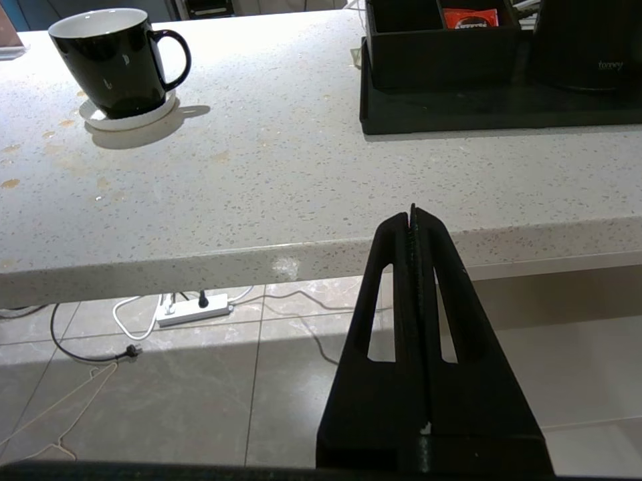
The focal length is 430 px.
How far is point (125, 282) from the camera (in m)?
0.305
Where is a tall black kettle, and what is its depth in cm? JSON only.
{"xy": [597, 35], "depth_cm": 43.3}
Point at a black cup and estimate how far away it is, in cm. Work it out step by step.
Pixel: (103, 39)
Edges: (78, 83), (159, 30)
Apparent size = sqrt((159 - 78)**2 + (83 - 30)**2) = 97 px
Physical size ~ 9.5 cm
Depth = focal length * physical size / apparent size = 430 * 9.5 / 97 = 42.1 cm
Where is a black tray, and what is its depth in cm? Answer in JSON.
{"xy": [556, 112], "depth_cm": 40.5}
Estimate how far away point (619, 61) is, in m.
0.444
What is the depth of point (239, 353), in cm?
123.1
